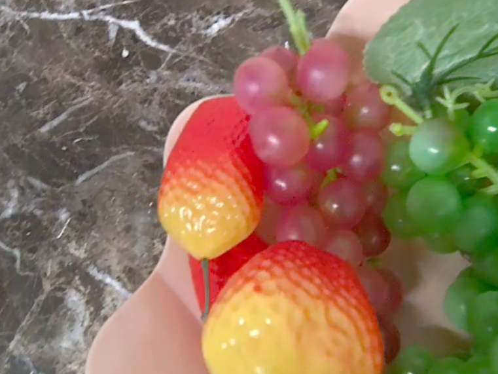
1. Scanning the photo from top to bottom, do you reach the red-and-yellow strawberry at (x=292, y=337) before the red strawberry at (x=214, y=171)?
no
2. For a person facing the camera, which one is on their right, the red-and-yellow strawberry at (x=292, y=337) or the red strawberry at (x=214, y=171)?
the red strawberry
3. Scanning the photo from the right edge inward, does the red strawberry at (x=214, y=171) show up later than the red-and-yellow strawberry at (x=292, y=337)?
yes
